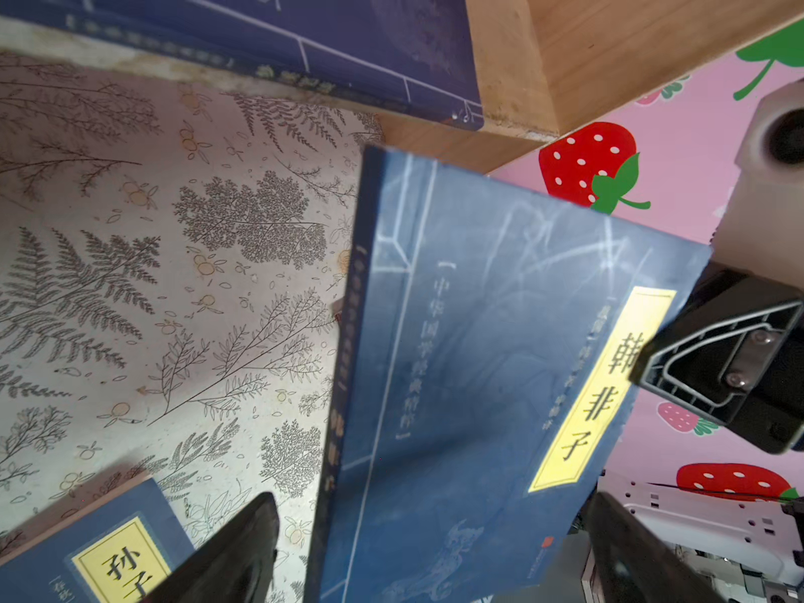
Seen from the wrist camera, the cover near 464,365 sits off the gripper axis vertically, at 34 mm up.
Counting only the direction the gripper points, the cover near 464,365 is ahead of the jaw tips by 14 mm.
